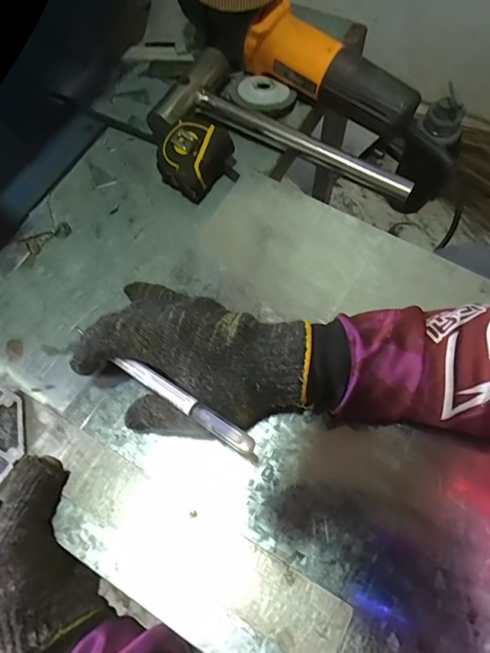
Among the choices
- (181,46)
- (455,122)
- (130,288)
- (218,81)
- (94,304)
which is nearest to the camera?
(130,288)

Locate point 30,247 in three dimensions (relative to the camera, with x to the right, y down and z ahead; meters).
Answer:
(-0.225, -0.082, 0.446)

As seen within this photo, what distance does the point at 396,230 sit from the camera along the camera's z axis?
1.069 metres

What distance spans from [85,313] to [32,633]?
257mm

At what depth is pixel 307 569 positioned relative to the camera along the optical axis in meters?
0.291

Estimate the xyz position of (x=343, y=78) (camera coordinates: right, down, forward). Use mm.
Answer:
(106, -267, 457)

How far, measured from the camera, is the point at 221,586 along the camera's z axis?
0.937 ft

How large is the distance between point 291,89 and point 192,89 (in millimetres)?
116

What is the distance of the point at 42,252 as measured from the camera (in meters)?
0.447

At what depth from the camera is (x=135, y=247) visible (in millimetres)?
449

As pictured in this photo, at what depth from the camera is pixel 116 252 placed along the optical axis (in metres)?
0.447

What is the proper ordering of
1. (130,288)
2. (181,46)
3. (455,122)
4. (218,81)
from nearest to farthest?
(130,288), (218,81), (181,46), (455,122)

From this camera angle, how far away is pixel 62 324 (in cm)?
41.7

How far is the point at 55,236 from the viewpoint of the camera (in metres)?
0.455

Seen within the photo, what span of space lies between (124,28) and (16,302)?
1.245 feet

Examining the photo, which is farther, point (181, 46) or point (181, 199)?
point (181, 46)

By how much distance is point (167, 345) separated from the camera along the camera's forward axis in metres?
0.278

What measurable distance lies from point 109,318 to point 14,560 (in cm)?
16.3

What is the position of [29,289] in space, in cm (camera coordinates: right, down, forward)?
(-21.7, -3.7, 42.9)

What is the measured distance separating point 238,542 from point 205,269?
0.222 meters

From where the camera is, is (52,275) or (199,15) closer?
(52,275)

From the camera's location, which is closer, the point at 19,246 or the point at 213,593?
the point at 213,593

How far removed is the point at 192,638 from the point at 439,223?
1.046 metres
